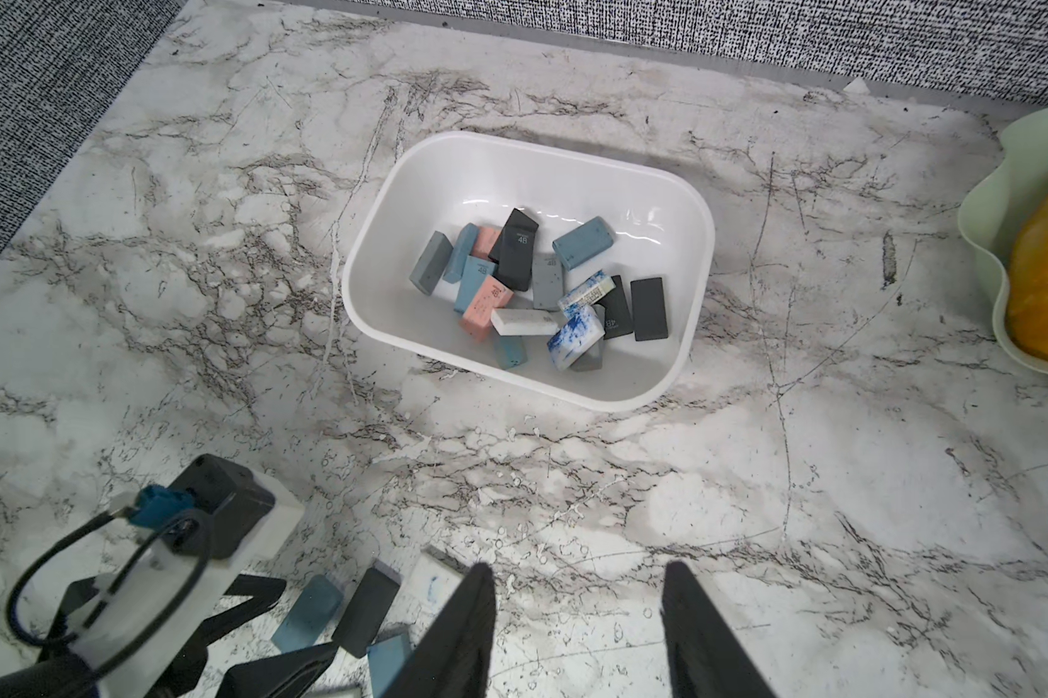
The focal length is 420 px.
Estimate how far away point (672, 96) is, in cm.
40.4
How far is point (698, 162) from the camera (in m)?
0.378
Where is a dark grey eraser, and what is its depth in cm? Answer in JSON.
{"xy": [430, 267], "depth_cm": 34.9}
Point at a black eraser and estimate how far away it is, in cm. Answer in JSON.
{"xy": [644, 288], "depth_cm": 33.3}
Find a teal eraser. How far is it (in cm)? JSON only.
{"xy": [464, 246], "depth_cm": 34.9}
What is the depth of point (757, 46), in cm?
37.8
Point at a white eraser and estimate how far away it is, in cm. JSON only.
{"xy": [518, 322], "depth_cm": 31.2}
